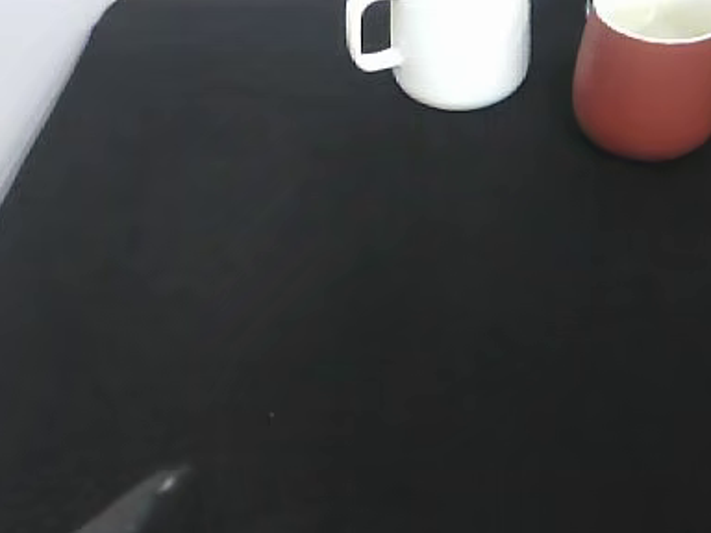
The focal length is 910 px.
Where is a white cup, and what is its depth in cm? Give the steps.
Location: (460, 52)
Opposite edges: (347, 15), (528, 15)
Apparent size = 528 - 347 = 181 px
Real size ~ 10.8 cm
Depth = focal length * real size / apparent size = 910 * 10.8 / 181 = 54.3 cm
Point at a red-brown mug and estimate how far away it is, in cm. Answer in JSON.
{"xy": [689, 58], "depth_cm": 47.7}
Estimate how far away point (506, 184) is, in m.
0.51
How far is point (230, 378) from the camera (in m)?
0.42
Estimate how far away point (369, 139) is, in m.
0.54
